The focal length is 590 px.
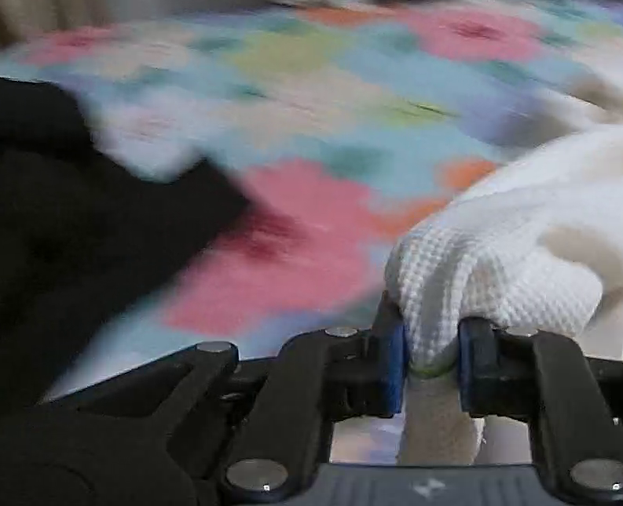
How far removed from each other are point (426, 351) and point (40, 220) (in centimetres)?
32.0

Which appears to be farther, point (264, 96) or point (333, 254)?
point (264, 96)

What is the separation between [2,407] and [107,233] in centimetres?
14.4

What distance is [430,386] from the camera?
11.8 centimetres

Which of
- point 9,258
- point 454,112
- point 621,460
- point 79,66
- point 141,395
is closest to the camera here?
point 621,460

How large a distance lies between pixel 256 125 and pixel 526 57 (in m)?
0.28

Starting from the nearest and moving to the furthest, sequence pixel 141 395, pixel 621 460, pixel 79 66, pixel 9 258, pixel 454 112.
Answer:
pixel 621 460, pixel 141 395, pixel 9 258, pixel 454 112, pixel 79 66

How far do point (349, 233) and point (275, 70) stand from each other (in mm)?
296

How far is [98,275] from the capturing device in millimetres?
368

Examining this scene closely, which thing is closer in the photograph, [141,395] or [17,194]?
[141,395]

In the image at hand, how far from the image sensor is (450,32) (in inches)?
24.40

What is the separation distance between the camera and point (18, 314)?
1.089ft

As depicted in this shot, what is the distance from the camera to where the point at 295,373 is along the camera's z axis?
0.09m

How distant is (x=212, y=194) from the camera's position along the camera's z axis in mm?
438

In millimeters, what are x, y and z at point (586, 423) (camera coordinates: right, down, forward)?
(36, 24, 71)

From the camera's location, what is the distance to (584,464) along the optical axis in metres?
0.06

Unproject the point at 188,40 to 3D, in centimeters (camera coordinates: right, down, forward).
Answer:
(-17.2, -27.7, 74.2)

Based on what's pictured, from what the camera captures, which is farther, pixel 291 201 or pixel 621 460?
pixel 291 201

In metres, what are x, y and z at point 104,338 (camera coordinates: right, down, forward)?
(-0.127, 0.053, 0.339)

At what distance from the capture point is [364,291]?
13.25 inches

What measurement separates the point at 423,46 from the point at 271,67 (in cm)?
16.6

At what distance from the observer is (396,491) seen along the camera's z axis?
0.06 meters

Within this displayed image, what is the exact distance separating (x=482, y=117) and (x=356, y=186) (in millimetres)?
135
